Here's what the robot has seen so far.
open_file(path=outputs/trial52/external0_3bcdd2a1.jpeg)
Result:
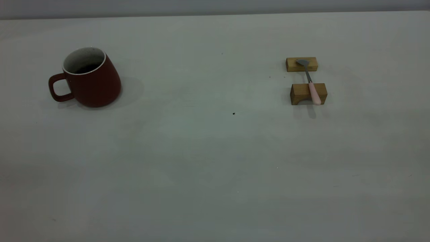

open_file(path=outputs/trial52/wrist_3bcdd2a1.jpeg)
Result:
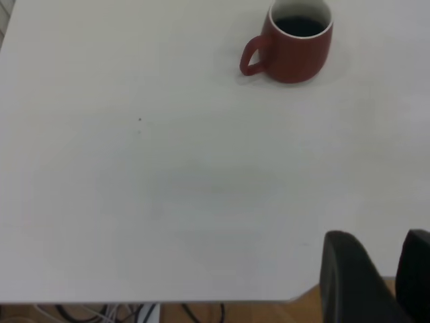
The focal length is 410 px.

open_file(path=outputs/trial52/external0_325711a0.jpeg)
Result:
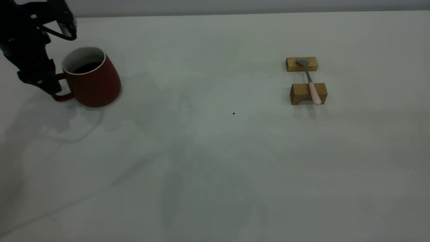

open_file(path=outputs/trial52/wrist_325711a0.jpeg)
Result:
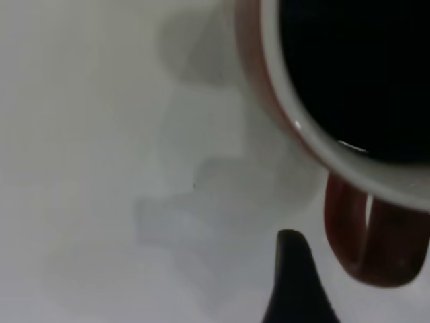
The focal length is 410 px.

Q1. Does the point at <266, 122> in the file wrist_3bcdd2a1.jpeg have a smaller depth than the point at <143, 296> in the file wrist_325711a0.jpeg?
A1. Nope.

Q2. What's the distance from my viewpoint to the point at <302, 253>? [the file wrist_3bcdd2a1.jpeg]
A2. 46.9 cm.

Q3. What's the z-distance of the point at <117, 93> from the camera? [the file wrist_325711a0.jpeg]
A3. 19.0 cm.

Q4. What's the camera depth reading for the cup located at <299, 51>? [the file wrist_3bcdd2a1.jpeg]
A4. 50.6 cm.

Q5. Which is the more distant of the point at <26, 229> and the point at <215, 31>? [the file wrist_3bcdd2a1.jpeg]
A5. The point at <215, 31>.

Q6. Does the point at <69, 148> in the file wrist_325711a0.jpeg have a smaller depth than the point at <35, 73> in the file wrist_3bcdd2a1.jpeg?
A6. Yep.

